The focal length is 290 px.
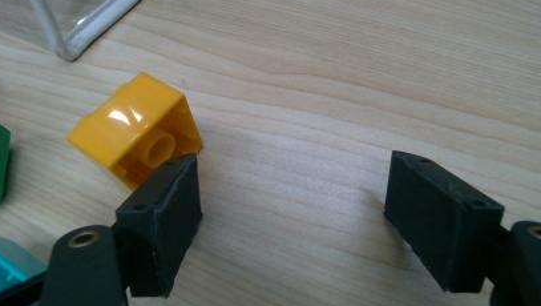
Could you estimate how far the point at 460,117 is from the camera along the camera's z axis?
128mm

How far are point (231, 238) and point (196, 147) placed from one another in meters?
0.038

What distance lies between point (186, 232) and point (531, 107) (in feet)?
0.513

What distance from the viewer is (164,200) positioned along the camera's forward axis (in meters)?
0.065

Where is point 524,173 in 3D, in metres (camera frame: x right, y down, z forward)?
(0.101, 0.008, 0.114)

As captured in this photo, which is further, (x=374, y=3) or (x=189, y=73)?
(x=374, y=3)

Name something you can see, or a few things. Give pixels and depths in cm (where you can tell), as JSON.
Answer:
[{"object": "clear bag", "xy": [81, 17]}, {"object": "yellow block", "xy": [130, 128], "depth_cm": 8.4}]

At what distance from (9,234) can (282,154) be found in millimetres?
102

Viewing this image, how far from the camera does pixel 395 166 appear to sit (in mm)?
85

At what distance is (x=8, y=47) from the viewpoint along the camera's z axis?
146 millimetres

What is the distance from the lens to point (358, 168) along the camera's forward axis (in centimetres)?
11.5

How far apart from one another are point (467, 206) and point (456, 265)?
1.4cm

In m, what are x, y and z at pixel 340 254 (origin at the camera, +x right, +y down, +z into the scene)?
(0.024, 0.035, 0.099)

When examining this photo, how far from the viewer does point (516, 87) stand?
0.448 ft

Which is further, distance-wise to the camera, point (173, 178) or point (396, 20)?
point (396, 20)

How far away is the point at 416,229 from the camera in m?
0.076

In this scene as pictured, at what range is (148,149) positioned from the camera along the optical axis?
0.286 ft

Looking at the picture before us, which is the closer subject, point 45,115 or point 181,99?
point 181,99
